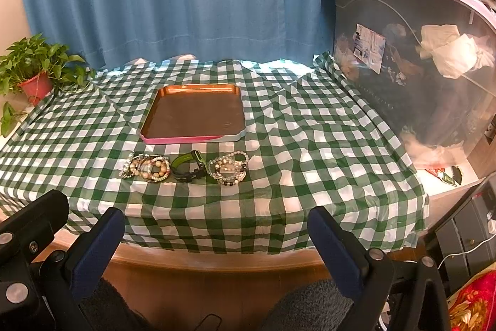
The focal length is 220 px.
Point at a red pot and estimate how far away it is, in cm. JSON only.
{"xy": [36, 88], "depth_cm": 60.5}
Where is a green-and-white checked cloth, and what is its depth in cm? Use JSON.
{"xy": [318, 146], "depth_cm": 45.9}
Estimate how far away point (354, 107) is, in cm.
55.2
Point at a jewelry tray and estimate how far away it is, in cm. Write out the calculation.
Pixel: (184, 114)
Edge pixels: (147, 115), (243, 112)
Apparent size = sqrt((243 - 147)^2 + (115 - 112)^2) = 96 px
True size: about 26.0 cm
Distance from the camera = focal length * true size / apparent size = 220 * 26.0 / 96 = 59.6 cm
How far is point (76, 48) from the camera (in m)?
0.730
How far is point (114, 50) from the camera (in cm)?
76.3
